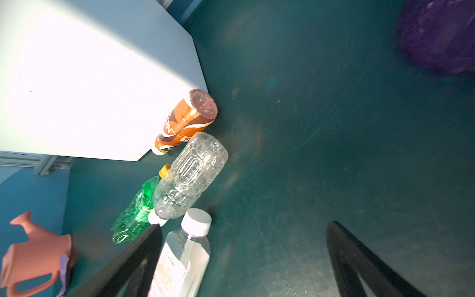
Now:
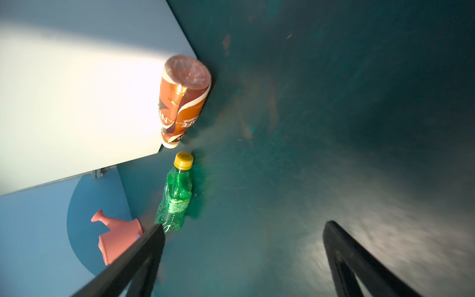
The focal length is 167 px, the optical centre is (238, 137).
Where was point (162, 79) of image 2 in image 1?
[183, 100]
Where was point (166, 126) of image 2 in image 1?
[166, 135]
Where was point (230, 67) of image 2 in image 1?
[233, 109]
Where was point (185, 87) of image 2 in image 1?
[198, 113]
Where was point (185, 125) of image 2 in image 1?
[183, 139]
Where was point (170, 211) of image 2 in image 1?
[137, 218]
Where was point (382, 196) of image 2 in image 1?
[318, 215]
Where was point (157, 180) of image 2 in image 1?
[123, 191]
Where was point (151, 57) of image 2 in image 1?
[179, 82]
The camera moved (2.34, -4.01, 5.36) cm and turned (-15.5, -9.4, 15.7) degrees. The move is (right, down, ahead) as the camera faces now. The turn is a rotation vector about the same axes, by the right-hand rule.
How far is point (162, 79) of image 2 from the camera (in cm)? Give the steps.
Match in image 1: (183, 100)
Lens distortion: small
Without the rotation = (183, 100) rotated by (15.5, 9.4, -15.7) degrees = (194, 66)
Disparity in x = 194 - 162 = 32 px
Pixels from centre = 194 - 238 = -44 px
Depth = (focal length * move right - pixels from centre * move ahead) / disparity = (167 * 2.34 - (-44) * 5.36) / 32 = (390.78 - (-235.84)) / 32 = 626.62 / 32 = 19.6 cm
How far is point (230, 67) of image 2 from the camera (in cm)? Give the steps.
Match in image 1: (233, 109)
Lens distortion: small, but non-square pixels can throw off triangulation
Depth by eye: about 20.7 cm
